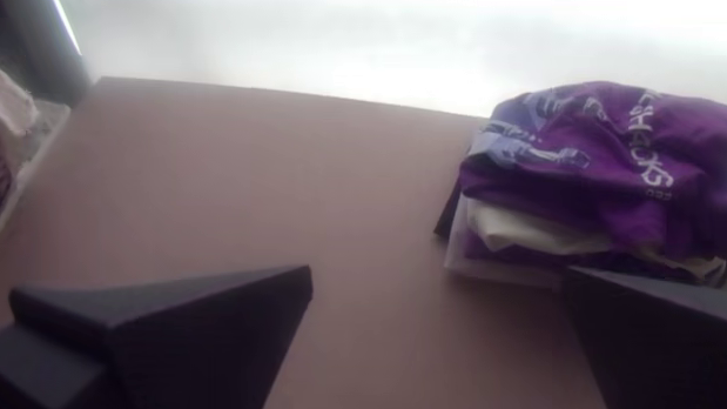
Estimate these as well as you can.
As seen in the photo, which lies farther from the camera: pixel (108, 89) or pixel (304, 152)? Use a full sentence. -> Comparing pixel (304, 152) and pixel (108, 89), the more distant object is pixel (108, 89).
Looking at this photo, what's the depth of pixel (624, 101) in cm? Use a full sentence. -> Pixel (624, 101) appears at a camera distance of 33.0 cm.
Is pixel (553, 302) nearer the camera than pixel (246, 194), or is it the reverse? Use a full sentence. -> Looking at pixel (553, 302) and pixel (246, 194), what sits nearer the lens is pixel (553, 302).
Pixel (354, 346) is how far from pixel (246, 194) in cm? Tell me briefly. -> Straight-line distance, pixel (246, 194) to pixel (354, 346): 25.2 cm.
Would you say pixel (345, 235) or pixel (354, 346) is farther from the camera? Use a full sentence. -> Of pixel (345, 235) and pixel (354, 346), the more remote from the camera is pixel (345, 235).
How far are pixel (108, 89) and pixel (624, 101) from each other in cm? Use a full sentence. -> The actual distance between pixel (108, 89) and pixel (624, 101) is close to 96.8 cm.
